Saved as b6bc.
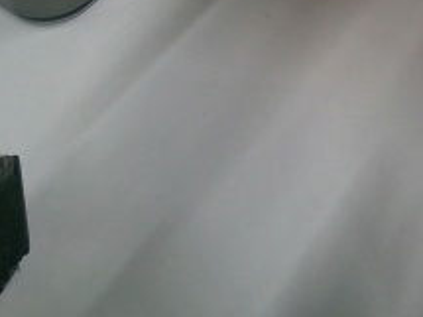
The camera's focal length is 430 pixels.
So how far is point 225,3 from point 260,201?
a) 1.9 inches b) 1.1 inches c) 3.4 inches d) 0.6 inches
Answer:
c) 3.4 inches
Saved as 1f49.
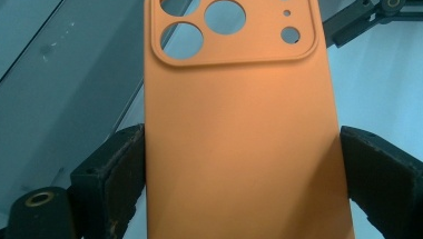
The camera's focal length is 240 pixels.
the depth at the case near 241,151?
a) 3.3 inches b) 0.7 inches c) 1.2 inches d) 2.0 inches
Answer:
a) 3.3 inches
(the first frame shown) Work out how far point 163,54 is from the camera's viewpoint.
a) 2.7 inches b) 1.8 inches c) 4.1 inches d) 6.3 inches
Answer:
d) 6.3 inches
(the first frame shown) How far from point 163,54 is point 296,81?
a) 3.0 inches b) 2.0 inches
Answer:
b) 2.0 inches
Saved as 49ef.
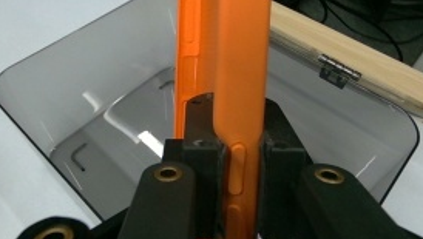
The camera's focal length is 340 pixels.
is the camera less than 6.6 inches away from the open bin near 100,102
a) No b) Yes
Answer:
a) No
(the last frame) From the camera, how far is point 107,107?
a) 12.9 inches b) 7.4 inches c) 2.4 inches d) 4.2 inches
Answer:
a) 12.9 inches
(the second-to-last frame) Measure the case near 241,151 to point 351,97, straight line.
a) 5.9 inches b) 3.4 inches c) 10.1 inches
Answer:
a) 5.9 inches
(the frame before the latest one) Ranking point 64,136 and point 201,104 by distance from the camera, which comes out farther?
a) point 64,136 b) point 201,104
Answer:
a) point 64,136
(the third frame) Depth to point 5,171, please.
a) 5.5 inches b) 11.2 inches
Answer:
b) 11.2 inches
